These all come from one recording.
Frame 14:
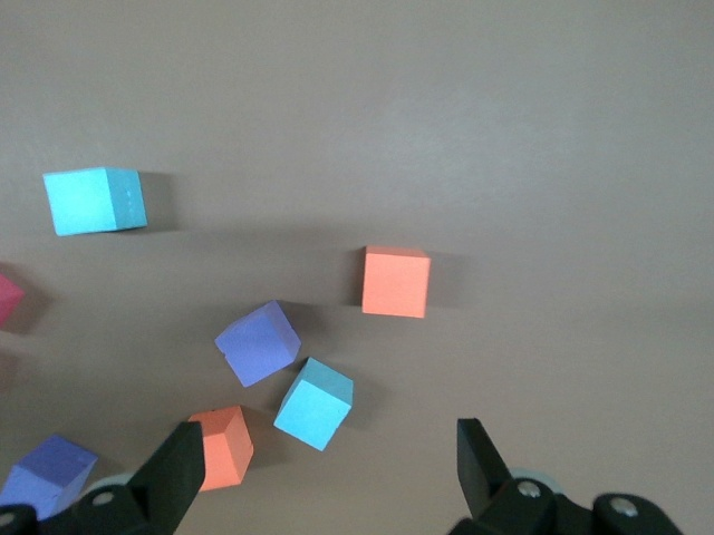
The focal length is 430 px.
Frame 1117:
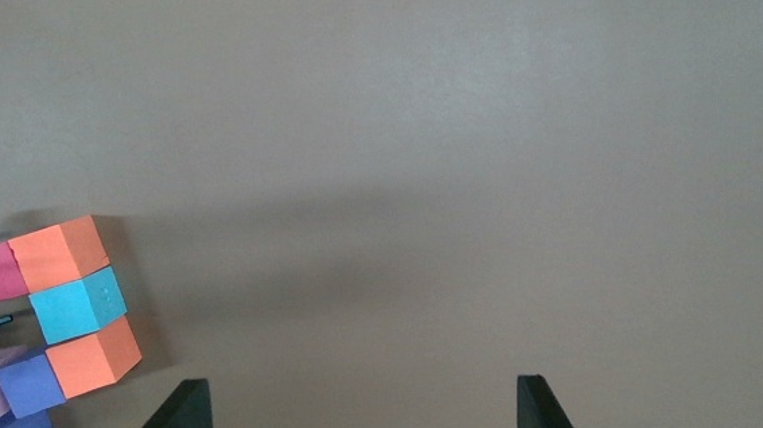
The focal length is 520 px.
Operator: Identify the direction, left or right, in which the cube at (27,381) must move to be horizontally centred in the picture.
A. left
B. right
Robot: B. right
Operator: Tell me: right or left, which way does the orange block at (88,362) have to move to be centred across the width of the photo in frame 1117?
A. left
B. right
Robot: B. right
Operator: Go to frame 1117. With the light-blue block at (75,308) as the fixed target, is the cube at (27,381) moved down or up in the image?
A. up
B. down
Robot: A. up
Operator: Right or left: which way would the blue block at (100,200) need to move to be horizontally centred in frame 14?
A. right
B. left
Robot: A. right
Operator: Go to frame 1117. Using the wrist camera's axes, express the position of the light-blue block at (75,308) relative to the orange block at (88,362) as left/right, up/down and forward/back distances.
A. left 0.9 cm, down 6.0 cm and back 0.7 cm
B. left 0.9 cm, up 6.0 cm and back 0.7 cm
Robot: B. left 0.9 cm, up 6.0 cm and back 0.7 cm
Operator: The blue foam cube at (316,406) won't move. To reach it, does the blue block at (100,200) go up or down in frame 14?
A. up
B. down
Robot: B. down
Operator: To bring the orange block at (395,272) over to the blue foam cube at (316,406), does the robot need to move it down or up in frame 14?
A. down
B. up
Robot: A. down
